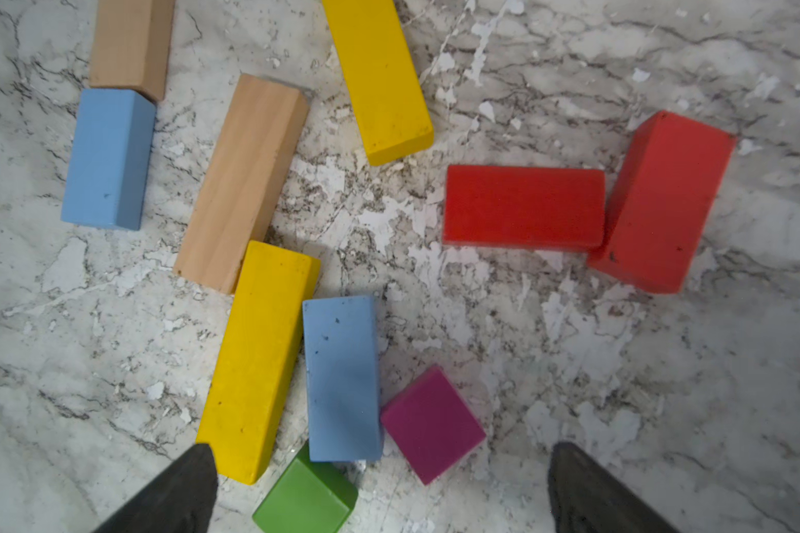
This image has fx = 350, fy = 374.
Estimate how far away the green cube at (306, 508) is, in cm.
13.5
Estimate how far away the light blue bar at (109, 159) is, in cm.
15.5
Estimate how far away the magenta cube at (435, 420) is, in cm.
13.4
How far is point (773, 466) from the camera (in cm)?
13.2
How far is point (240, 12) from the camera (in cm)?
17.5
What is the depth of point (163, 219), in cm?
17.1
